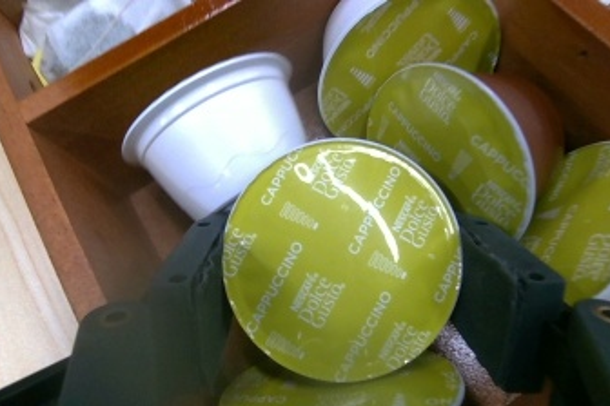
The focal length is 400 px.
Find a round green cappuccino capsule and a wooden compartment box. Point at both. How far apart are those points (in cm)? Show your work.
Round green cappuccino capsule: at (344, 258), depth ≈ 7.8 cm
Wooden compartment box: at (581, 46), depth ≈ 9.1 cm
Difference in the image plane ≈ 7.4 cm
Depth difference = 9.1 − 7.8 = 1.3 cm
Straight-line distance = √(difference in the image plane² + depth difference²) = √(7.4² + 1.3²) = 7.5 cm
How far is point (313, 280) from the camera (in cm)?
7.9
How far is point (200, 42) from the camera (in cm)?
10.4
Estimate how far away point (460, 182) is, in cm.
10.1
